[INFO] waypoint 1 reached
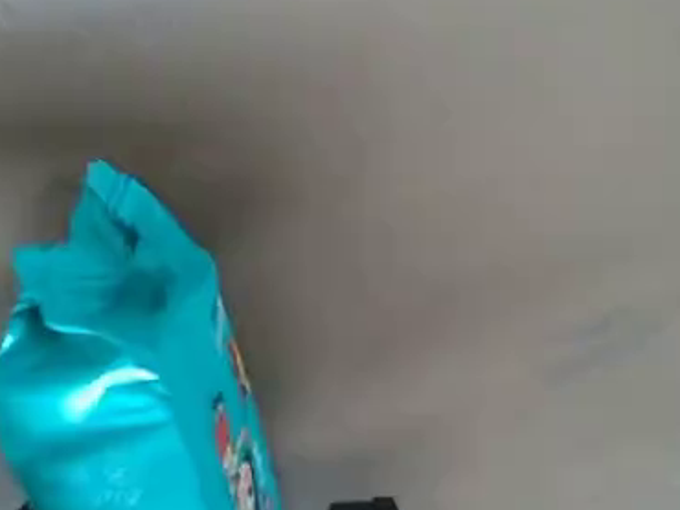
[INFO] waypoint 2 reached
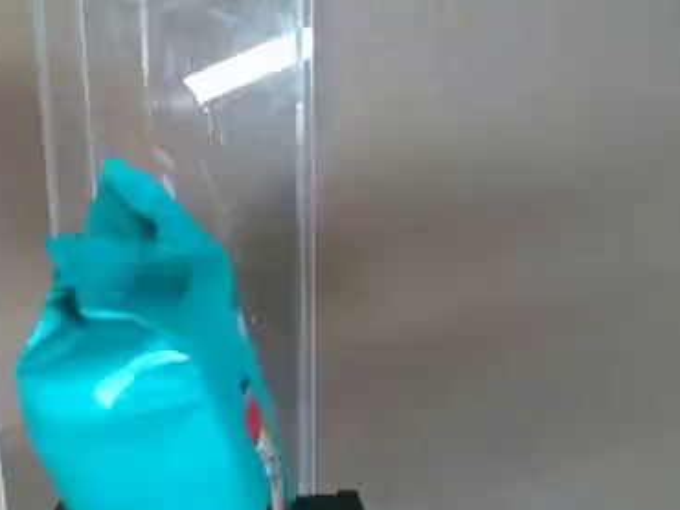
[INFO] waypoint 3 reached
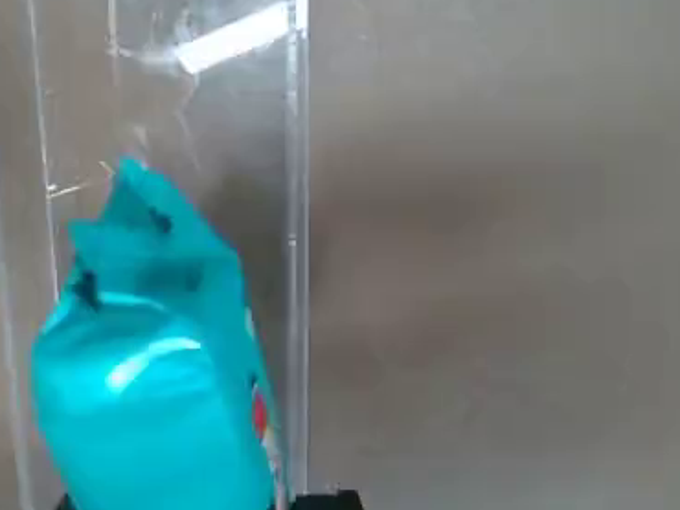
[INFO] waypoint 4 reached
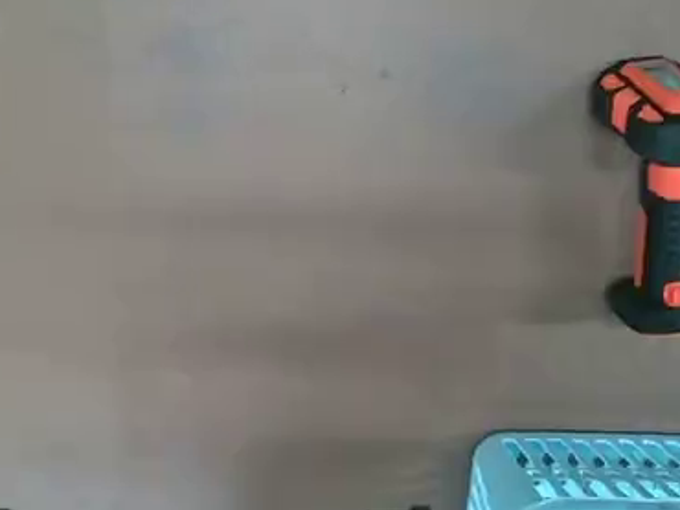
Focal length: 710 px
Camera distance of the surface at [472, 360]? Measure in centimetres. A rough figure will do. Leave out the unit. 61
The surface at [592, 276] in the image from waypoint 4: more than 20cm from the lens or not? yes
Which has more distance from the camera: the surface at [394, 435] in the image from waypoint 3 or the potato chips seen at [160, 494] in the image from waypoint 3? surface at [394, 435] in the image from waypoint 3
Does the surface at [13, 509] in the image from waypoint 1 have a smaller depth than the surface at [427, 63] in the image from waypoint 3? yes
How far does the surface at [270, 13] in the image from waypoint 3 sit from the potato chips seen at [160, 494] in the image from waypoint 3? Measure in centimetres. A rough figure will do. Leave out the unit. 13
